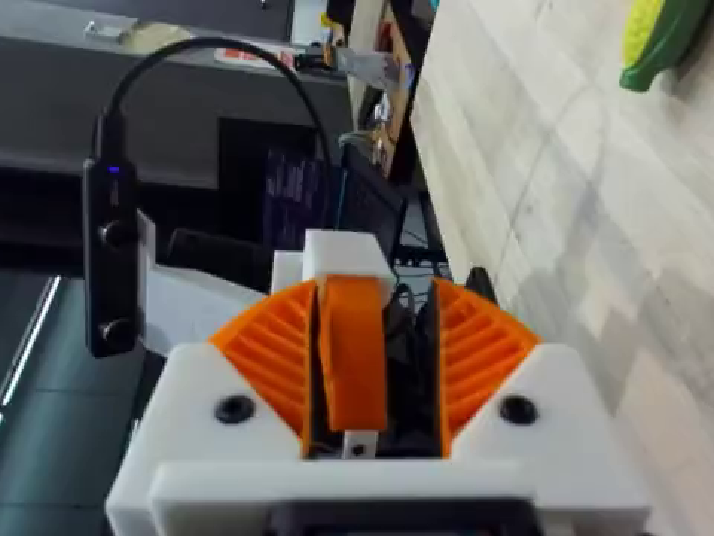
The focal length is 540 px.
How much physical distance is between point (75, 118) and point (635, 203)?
352.5cm

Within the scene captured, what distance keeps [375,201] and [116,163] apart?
766mm

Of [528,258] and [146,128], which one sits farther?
[146,128]

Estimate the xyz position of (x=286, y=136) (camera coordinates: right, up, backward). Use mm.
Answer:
(-255, 477, -1964)

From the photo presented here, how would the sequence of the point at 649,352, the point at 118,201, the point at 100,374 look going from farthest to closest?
the point at 100,374 > the point at 118,201 > the point at 649,352

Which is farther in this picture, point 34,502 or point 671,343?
point 34,502

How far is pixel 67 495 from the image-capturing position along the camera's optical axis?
3158 millimetres

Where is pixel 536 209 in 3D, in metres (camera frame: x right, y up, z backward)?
(0.138, 0.045, -0.418)

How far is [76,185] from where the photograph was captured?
3472 mm

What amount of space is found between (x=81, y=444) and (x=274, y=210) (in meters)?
2.830

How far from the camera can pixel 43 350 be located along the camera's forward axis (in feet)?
11.868

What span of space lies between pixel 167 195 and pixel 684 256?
370.7 centimetres

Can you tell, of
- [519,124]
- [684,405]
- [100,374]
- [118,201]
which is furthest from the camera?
[100,374]

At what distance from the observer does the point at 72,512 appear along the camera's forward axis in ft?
10.186

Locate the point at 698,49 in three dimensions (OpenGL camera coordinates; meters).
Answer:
(0.170, 0.109, -0.267)

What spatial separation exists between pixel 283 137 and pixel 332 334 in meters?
1.859

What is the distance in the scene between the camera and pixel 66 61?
300.8cm

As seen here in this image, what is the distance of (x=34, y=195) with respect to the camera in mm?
3335

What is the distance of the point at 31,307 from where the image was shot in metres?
3.658

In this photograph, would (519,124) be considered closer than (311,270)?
No

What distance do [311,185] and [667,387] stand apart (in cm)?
98.1

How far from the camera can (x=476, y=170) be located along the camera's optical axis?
0.554 meters

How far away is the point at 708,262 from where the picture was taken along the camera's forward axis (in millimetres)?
248
